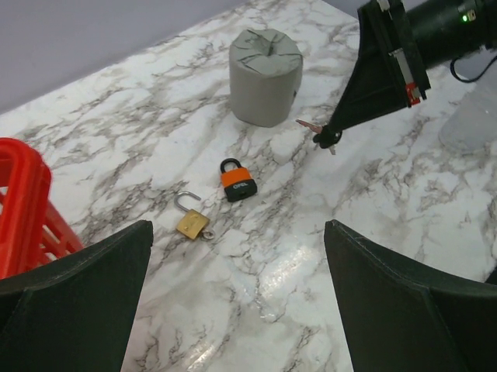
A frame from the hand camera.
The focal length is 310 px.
Question: After applying np.flipud to the image, which would appear higher, the brass padlock at (192,225) or the grey roll?
Answer: The brass padlock

Question: Which way should I slide the crop box to centre the red basket at (36,236), left or right?
Answer: Left

